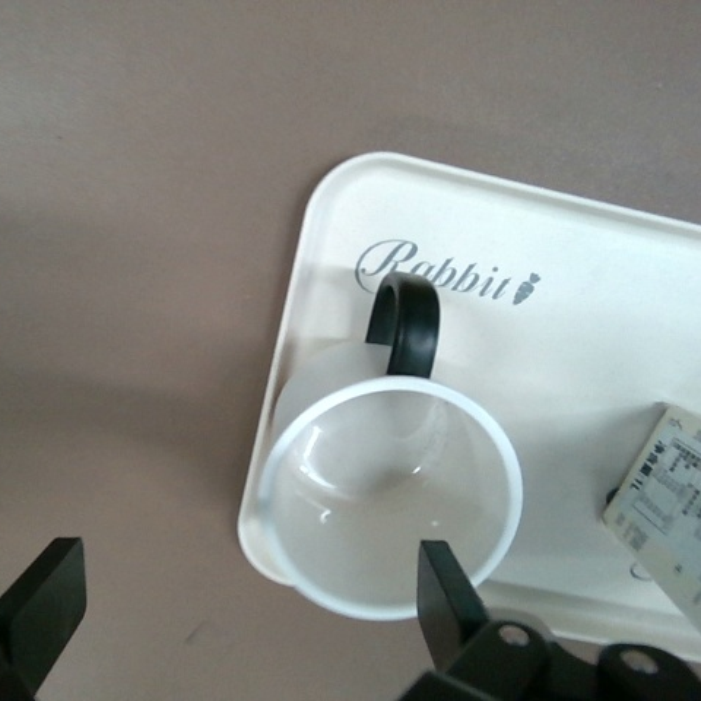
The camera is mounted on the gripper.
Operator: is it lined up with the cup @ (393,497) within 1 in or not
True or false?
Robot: False.
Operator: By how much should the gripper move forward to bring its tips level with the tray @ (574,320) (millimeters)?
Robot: 117 mm.
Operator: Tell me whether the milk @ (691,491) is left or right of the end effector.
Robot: Right.
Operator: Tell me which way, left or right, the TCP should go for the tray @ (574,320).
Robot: Right.
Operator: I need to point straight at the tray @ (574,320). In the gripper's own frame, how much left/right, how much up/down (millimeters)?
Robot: 151 mm to the right, 70 mm up.
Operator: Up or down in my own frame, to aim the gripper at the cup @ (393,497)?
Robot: Down.
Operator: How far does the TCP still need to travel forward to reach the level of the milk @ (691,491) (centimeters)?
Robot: 9 cm.
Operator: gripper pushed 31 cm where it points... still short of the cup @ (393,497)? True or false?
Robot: False.
